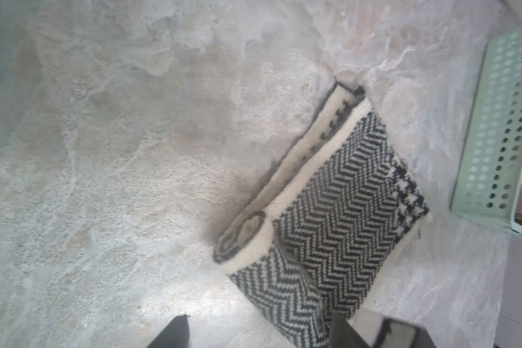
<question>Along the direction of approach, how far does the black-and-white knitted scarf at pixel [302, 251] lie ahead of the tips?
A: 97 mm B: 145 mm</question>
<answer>B</answer>
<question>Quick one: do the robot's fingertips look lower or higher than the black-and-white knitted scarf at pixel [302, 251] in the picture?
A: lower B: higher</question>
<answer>A</answer>
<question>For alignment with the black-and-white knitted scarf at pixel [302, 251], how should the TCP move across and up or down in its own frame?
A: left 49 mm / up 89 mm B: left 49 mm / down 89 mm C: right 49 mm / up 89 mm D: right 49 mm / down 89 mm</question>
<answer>D</answer>
